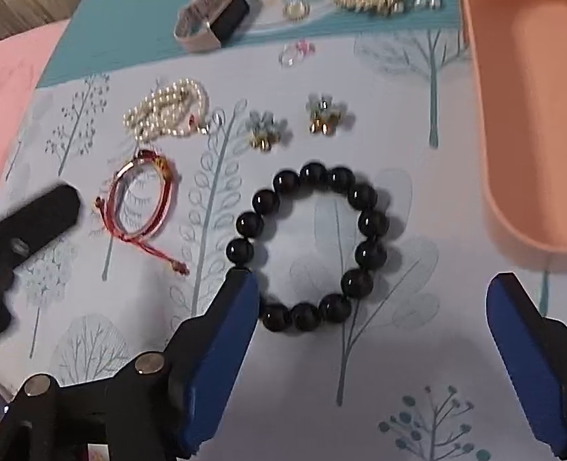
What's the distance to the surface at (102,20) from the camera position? Somewhere near 41.1cm.
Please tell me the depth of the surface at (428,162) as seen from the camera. 20.6cm, roughly.
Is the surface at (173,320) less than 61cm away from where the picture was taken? Yes.
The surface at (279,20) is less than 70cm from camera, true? Yes.
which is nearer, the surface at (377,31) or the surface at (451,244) The surface at (451,244).
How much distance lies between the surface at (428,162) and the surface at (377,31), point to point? I'd say 10.4cm.
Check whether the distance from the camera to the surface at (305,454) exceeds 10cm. Yes.
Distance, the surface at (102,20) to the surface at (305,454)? Roughly 47.1cm in a straight line.
